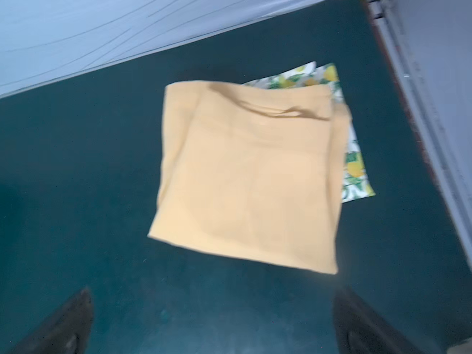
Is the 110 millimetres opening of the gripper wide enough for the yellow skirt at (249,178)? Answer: no
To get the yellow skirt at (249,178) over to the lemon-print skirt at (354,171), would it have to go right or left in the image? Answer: right
